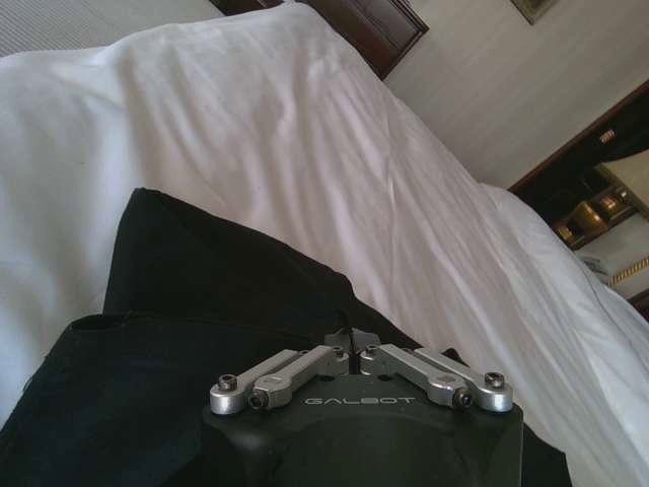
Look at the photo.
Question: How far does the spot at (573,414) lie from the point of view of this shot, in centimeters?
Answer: 61.6

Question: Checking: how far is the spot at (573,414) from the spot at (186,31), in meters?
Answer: 0.833

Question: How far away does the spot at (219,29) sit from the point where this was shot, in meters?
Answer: 0.668

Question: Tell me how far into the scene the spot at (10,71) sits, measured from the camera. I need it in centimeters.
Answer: 26.1

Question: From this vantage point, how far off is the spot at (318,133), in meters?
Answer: 0.611

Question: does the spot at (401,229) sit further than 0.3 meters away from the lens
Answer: Yes

